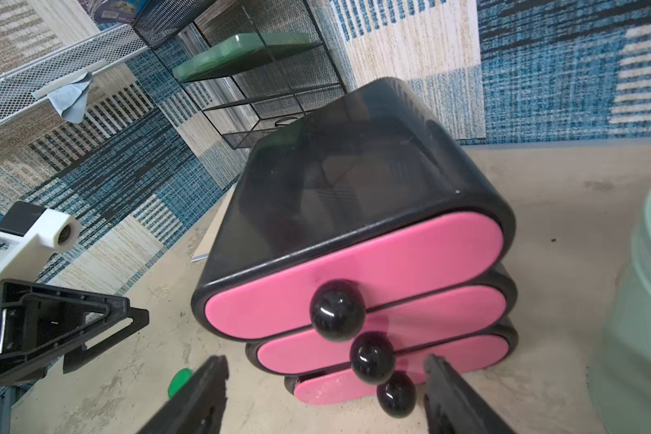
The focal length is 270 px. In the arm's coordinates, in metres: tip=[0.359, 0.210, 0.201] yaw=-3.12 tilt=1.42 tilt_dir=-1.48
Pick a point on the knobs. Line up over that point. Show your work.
Knobs: pixel (397, 394)
Where the gripper would land: below the picture
Error right in the picture ~ 0.002 m
Error up in the picture ~ 0.042 m
Picture right, in the arm's axes = (cos(yaw), sin(yaw)) = (cos(-3.12), sin(-3.12)) = (-1.000, -0.022)
Picture up, in the arm's axes = (-sin(yaw), cos(yaw)) = (0.022, -1.000)
Move = error right * picture right + error up * picture up = 0.002 * (-1.000, -0.022) + 0.042 * (0.022, -1.000) = (-0.001, -0.042) m
Target = tip + move = (0.359, 0.210) + (-0.001, -0.042) = (0.358, 0.168) m
Distance to move = sqrt((-0.001)**2 + (-0.042)**2) = 0.042 m
Already lined up (within 0.02 m)? 0.042 >= 0.02, so no
